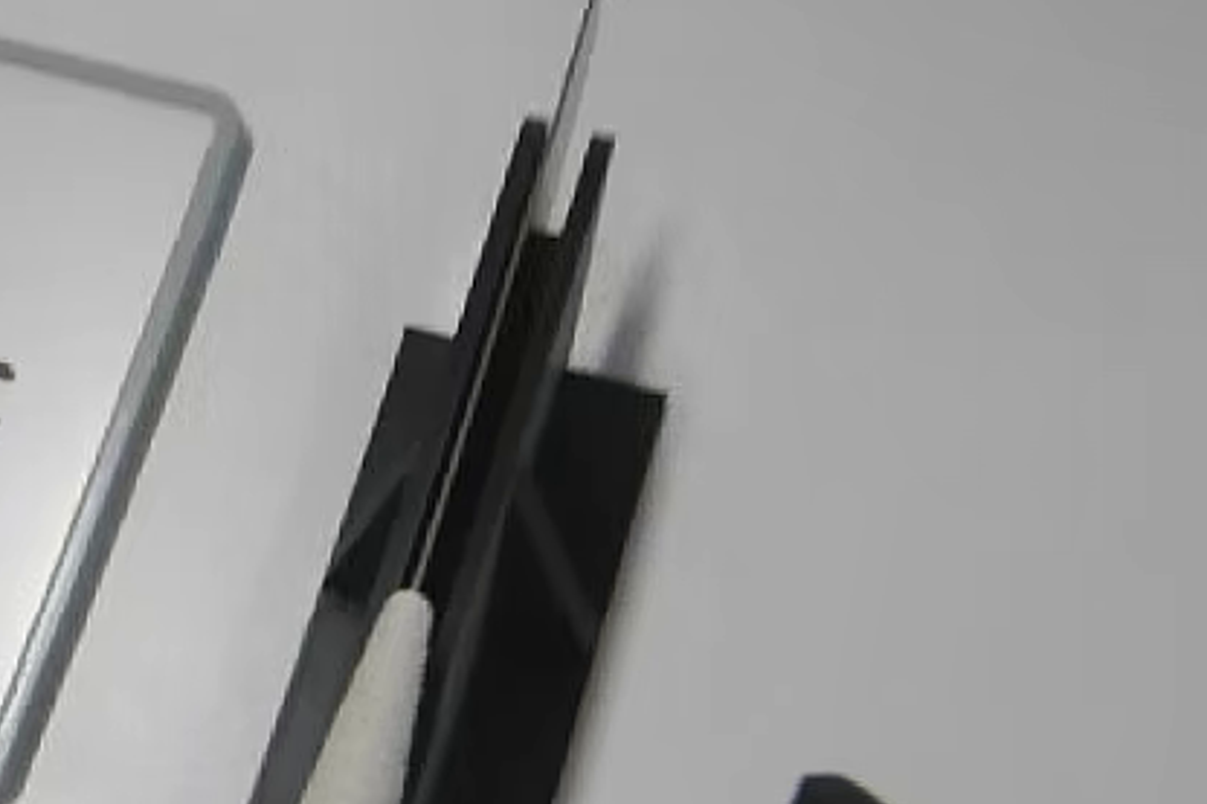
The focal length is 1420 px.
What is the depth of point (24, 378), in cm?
40.9
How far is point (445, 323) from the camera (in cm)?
41.4
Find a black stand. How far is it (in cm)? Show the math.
Pixel: (541, 637)
Opposite edges: (359, 476), (620, 557)
Size in pixels = √((620 - 359)² + (557 - 476)²) = 273 px
Real size ≈ 7.6 cm
Depth = focal length × real size / size in pixels = 1420 × 7.6 / 273 = 39.5 cm
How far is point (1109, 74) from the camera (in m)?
0.42
